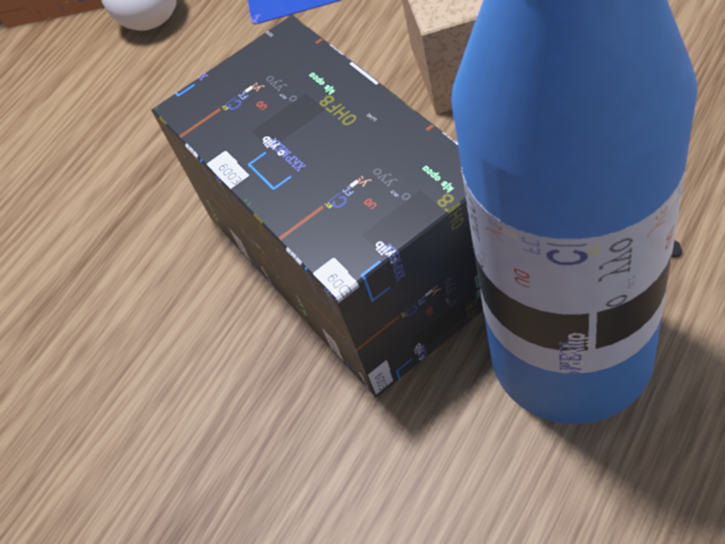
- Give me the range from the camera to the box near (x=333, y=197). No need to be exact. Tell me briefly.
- Depth: 31 cm.
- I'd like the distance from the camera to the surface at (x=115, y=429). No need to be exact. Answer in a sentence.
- The depth is 36 cm.
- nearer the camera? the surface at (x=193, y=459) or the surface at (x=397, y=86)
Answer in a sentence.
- The surface at (x=193, y=459) is closest.
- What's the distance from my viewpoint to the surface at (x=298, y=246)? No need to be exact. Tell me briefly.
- 30 cm.
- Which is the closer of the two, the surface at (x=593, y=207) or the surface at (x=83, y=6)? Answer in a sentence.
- Pretty sure it's the surface at (x=593, y=207).
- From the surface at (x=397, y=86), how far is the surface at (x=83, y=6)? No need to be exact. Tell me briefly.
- ~20 cm
